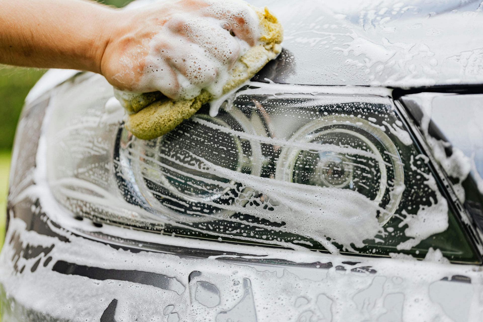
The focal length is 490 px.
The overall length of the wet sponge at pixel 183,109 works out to 0.183 m.
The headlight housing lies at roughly 0.466 m from the camera.
